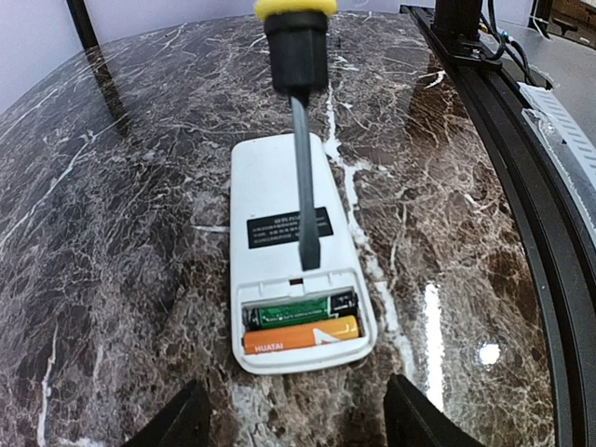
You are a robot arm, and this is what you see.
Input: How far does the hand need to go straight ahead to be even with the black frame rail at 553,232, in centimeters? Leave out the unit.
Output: 6.7
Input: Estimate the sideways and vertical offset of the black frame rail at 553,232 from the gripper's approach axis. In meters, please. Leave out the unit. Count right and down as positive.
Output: (+0.151, -0.025)
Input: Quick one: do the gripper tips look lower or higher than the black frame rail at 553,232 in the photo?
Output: lower
